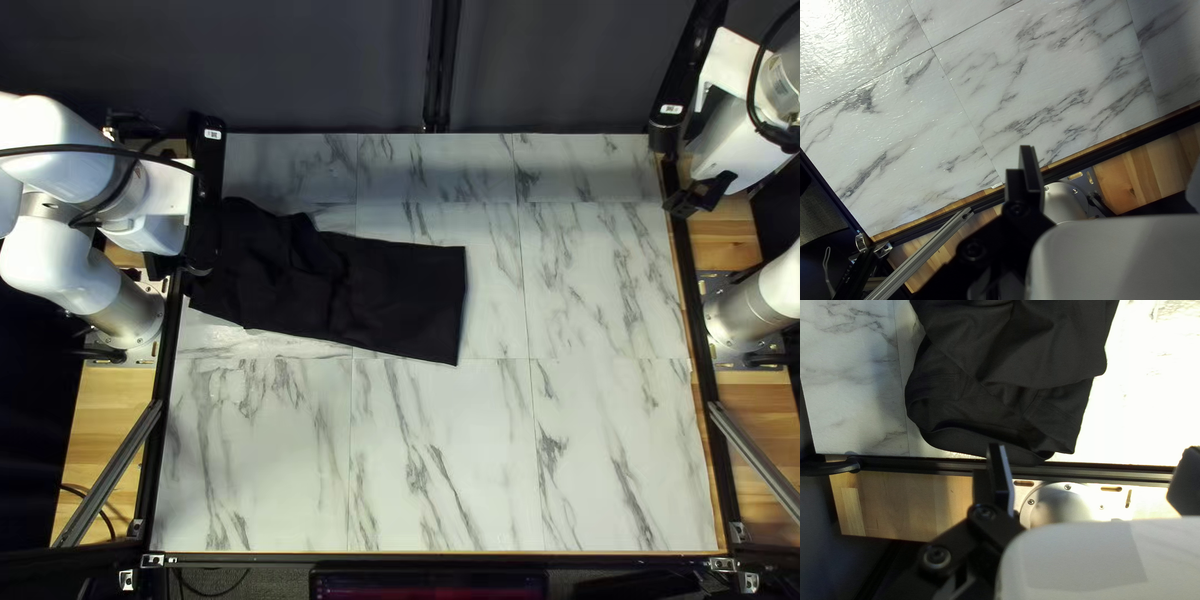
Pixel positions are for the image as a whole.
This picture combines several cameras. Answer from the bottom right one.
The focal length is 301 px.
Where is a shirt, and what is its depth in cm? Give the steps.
Location: (1005, 367)
Edge pixels: (907, 381), (1092, 381)
Size in the image = 1092 - 907 = 185 px
True size ≈ 21.5 cm
Depth = focal length × true size / size in the image = 301 × 21.5 / 185 = 35.0 cm
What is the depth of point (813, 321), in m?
0.402
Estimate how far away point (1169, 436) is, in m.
0.373
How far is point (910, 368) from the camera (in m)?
0.402
